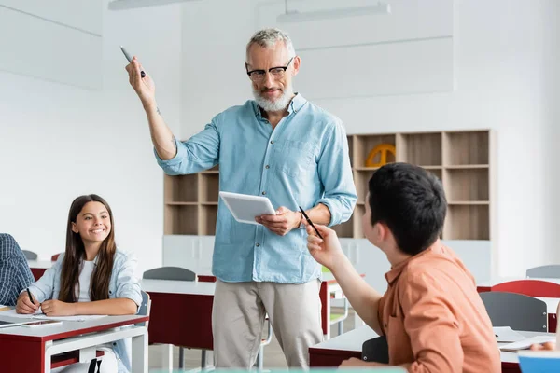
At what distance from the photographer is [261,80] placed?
89.9 inches

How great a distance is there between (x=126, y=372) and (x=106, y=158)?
539 centimetres

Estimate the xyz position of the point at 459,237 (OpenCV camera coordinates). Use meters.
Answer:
(1.86, 0.53, 7.62)

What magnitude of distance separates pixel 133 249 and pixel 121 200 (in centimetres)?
60

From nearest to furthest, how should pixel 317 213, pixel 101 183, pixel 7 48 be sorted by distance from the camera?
1. pixel 317 213
2. pixel 7 48
3. pixel 101 183

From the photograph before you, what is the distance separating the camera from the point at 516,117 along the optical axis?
742 centimetres

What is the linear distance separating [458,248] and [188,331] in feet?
13.5

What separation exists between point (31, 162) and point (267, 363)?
10.2 feet

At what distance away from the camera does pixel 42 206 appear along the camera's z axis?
7000 mm

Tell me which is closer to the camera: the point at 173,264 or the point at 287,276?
the point at 287,276

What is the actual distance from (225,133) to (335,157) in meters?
0.37

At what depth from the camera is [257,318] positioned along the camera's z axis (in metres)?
2.28

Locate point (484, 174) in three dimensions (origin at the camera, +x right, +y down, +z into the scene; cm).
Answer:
(208, -12, 748)

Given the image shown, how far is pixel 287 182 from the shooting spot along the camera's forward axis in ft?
7.49

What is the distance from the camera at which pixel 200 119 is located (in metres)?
9.04

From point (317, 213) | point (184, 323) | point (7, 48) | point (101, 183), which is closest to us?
point (317, 213)

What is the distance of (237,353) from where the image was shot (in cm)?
225

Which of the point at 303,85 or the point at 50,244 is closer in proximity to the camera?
the point at 50,244

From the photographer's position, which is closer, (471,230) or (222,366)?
(222,366)

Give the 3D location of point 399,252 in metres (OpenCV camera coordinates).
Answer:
(0.26, 0.14, 1.61)

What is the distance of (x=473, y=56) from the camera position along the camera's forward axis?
7645 mm

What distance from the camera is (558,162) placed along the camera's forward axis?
23.7 ft

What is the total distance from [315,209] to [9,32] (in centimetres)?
521
